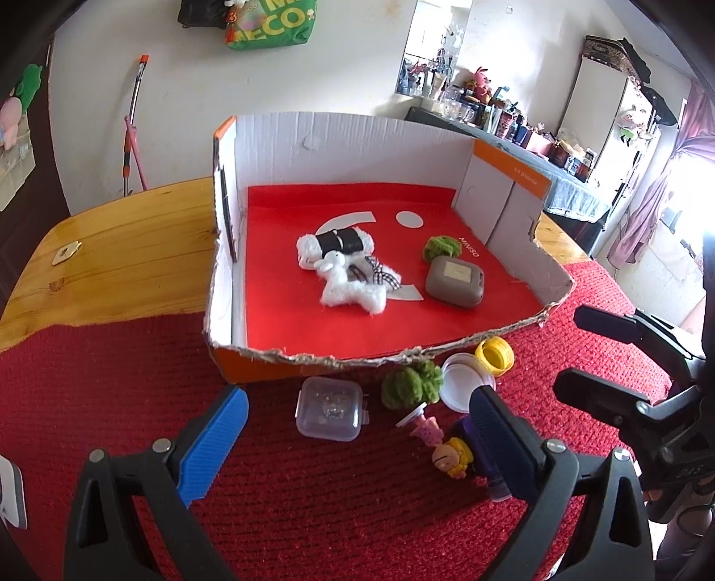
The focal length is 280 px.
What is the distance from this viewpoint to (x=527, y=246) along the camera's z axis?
0.780 ft

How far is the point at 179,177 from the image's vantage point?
99.4 cm

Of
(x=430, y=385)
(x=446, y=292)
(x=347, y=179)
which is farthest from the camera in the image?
(x=347, y=179)

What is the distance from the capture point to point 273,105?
0.916m

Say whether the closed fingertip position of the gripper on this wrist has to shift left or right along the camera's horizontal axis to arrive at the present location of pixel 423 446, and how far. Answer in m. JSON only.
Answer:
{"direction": "right", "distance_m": 0.038}

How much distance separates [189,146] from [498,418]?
1.398 meters

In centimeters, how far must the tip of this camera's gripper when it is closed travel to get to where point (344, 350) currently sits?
4.1

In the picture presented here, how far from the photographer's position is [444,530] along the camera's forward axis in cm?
10.9

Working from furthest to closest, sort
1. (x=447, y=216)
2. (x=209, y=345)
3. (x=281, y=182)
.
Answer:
1. (x=447, y=216)
2. (x=281, y=182)
3. (x=209, y=345)

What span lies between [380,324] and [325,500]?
119 millimetres

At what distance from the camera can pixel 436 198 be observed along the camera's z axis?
1.070 feet

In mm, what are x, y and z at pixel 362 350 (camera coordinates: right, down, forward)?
(3, 25, 171)

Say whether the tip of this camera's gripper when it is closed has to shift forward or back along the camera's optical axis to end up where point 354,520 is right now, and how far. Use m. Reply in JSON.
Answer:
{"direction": "back", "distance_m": 0.020}

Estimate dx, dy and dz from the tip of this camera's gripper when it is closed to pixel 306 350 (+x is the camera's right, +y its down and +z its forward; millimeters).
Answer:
(-31, -10, 34)

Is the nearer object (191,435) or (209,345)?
(191,435)

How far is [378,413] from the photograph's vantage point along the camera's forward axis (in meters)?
0.154

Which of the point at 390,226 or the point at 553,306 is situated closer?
the point at 553,306

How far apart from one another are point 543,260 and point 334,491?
0.261 metres

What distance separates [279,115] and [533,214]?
268mm

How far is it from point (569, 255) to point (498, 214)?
0.765ft

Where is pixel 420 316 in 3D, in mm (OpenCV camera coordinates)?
(46, 5, 201)

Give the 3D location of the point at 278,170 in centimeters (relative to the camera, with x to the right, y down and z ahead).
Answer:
(-8.3, -14.5, 24.9)

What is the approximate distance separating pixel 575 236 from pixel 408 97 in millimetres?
1276

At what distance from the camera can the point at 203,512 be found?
9.7cm

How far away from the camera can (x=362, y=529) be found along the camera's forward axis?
0.353 ft

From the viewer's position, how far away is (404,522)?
0.368 feet

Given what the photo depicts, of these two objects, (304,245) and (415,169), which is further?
(415,169)
